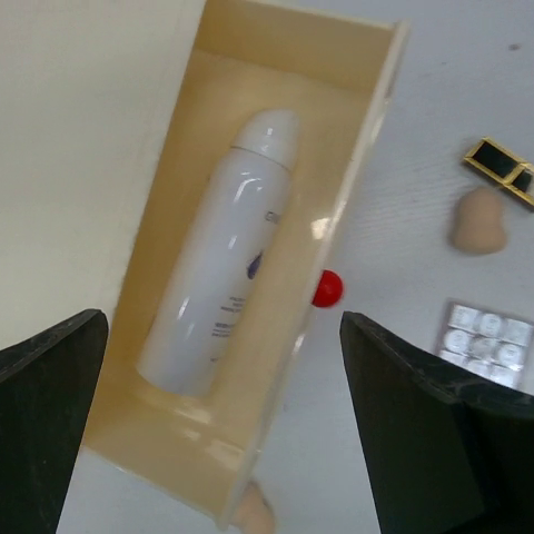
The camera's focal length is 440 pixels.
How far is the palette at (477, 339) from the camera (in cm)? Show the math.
Real size ≈ 7.4 cm
Edge pixels: (442, 327), (526, 356)
Apparent size = √((526 − 442)² + (356 − 327)²) = 89 px
Distance = focal length × real size / apparent size = 440 × 7.4 / 89 = 36.6 cm
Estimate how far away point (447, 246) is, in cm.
38.5
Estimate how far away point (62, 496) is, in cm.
11.6
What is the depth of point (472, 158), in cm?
36.0
